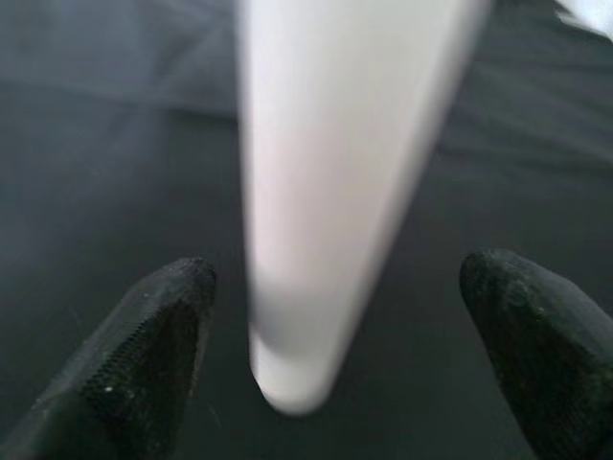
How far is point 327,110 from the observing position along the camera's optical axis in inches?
2.75

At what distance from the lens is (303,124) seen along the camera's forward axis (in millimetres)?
73

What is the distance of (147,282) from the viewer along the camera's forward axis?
0.08 metres

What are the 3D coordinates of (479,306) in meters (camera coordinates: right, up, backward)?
(0.040, -0.019, -0.090)

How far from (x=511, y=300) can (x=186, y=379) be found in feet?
0.22

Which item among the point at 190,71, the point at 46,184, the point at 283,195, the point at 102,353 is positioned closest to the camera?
the point at 102,353

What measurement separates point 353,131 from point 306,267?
0.03 m

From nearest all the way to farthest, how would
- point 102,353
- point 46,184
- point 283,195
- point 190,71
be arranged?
point 102,353
point 283,195
point 46,184
point 190,71

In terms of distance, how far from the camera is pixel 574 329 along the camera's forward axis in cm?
6.4

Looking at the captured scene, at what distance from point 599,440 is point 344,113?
0.219ft

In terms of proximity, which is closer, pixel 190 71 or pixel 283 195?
pixel 283 195

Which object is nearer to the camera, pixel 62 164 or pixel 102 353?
pixel 102 353

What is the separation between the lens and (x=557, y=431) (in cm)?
6.7

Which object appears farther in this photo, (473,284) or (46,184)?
(46,184)

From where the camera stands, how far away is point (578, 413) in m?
0.06

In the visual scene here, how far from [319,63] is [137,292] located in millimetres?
53

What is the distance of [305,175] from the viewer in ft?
0.25

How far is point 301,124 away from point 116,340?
0.05 metres

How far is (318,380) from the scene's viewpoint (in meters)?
0.12

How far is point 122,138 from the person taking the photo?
226mm

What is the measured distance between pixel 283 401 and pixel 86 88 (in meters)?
0.25

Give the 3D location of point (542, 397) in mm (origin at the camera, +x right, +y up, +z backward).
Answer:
(42, -31, -70)

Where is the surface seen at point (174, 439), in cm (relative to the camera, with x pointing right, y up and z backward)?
(-2.5, -4.1, -7.4)
